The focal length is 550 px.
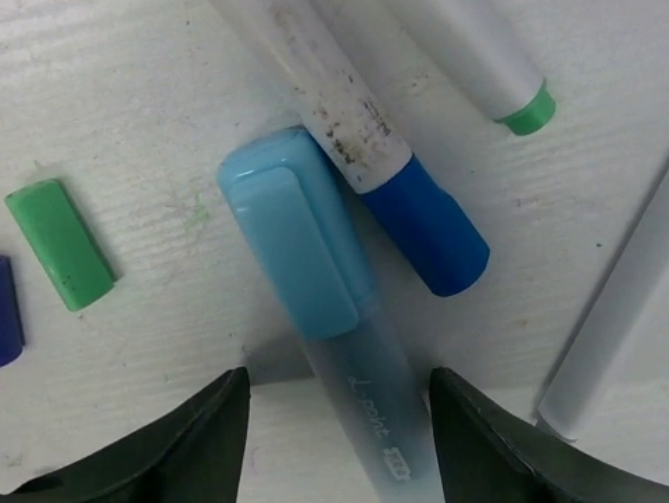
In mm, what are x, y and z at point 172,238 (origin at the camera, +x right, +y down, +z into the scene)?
(-40, -3, 136)

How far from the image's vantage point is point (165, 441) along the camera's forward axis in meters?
0.09

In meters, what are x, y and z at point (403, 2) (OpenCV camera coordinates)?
(0.013, -0.046, 0.103)

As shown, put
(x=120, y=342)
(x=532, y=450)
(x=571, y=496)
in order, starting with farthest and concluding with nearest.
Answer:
1. (x=120, y=342)
2. (x=532, y=450)
3. (x=571, y=496)

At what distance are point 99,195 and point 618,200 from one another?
122 mm

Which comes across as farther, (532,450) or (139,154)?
(139,154)

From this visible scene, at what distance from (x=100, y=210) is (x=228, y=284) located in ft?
0.12

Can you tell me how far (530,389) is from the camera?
149 mm

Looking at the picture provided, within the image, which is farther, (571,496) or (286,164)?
(286,164)

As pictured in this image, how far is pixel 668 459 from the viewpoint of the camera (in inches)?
6.17

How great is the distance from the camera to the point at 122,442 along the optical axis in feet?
0.31

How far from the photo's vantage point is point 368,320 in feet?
0.40

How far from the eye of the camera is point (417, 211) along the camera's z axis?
4.54 inches

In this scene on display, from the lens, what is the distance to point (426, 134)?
12.1 cm

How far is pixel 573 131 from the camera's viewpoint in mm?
119

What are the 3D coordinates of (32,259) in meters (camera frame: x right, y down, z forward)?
(-0.078, 0.002, 0.140)

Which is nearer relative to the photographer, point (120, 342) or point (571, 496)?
point (571, 496)

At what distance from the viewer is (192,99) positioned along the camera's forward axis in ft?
0.40

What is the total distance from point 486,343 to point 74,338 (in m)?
0.11

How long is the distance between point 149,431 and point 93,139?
6.8 centimetres

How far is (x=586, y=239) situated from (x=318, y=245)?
0.07 meters

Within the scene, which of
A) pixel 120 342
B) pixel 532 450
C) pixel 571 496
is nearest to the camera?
pixel 571 496
